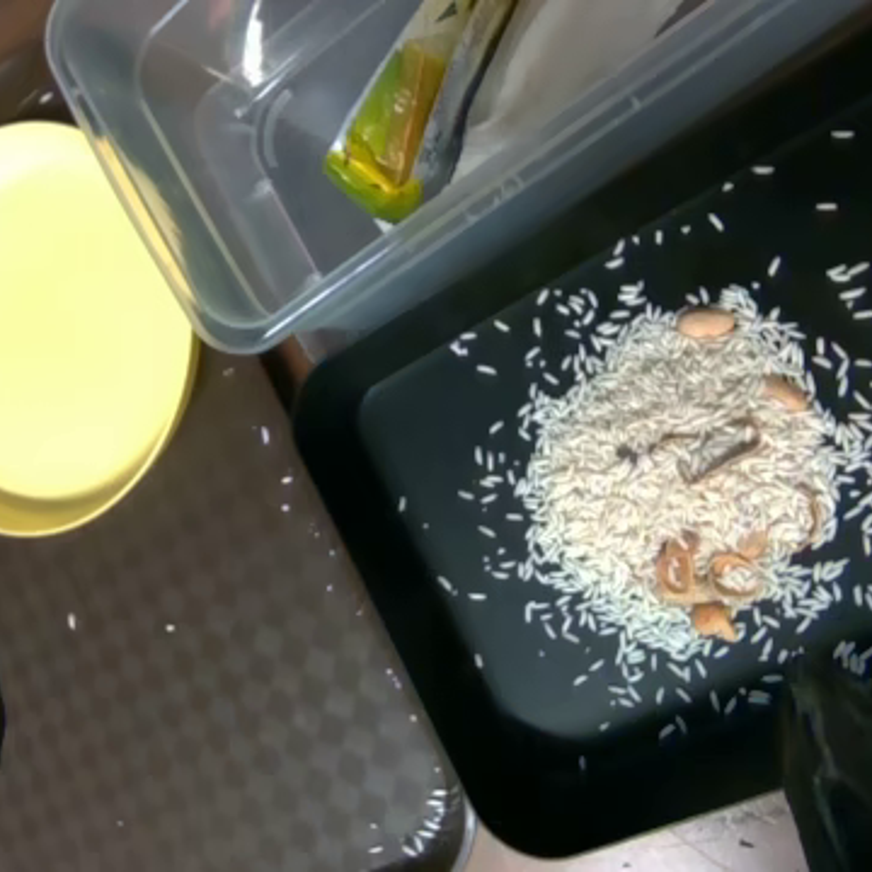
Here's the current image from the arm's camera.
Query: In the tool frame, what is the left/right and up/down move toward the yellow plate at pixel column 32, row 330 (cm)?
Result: 16.6 cm to the left, 3.9 cm down
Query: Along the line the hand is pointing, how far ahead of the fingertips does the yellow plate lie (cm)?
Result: Around 28.5 cm
